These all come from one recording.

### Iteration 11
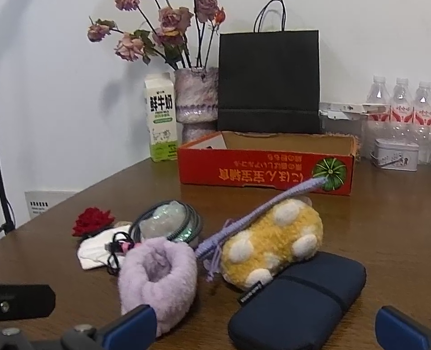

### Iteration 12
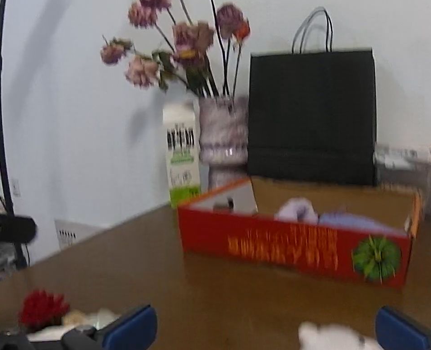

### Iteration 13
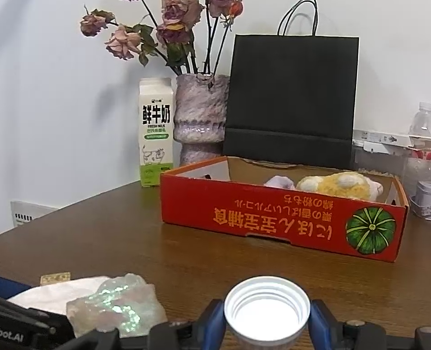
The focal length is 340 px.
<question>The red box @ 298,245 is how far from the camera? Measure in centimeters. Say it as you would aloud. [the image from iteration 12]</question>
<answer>forty centimetres</answer>
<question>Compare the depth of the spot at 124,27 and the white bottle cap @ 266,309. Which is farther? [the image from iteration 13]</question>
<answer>the spot at 124,27</answer>
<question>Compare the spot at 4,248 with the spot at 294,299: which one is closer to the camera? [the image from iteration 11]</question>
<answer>the spot at 294,299</answer>
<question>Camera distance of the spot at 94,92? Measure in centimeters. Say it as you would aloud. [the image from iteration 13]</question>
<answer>ninety-six centimetres</answer>
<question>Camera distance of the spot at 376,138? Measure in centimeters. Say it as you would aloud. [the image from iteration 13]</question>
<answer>fifty-seven centimetres</answer>
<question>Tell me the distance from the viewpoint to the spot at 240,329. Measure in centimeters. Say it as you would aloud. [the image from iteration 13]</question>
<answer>twelve centimetres</answer>
